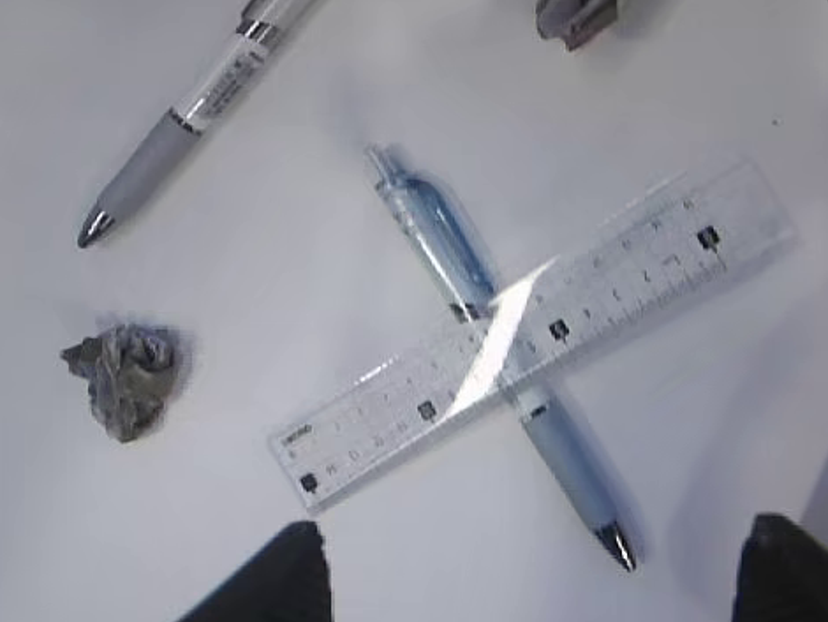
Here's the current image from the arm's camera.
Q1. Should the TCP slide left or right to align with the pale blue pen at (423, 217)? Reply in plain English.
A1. Relative to the gripper, the pale blue pen at (423, 217) is on the left.

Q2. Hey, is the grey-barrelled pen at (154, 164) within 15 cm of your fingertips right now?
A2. No

